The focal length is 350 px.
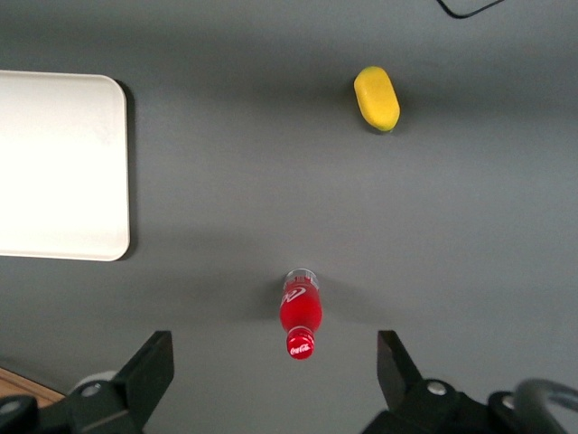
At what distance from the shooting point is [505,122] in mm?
488

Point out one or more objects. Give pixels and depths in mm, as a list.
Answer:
- lemon (377,99): 442 mm
- coke bottle (300,313): 392 mm
- tray (59,163): 507 mm

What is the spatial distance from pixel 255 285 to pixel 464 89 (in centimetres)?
41.3

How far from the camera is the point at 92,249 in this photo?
0.526 metres

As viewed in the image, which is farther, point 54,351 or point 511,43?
point 54,351

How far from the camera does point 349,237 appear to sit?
0.517 meters

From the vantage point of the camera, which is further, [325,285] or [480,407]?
[325,285]

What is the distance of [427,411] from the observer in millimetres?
85

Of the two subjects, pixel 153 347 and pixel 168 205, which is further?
pixel 168 205

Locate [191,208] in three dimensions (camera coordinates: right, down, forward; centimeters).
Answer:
(-15.0, -1.3, 51.5)

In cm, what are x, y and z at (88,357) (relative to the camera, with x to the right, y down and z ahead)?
(-33.0, 22.6, 55.5)

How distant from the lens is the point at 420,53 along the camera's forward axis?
477mm

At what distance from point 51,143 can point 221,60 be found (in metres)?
0.278

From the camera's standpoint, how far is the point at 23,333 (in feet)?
1.806

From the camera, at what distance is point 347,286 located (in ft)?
1.734

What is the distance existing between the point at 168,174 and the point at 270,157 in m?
0.152

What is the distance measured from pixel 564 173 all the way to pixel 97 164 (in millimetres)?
680

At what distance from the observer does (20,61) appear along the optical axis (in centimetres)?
48.7
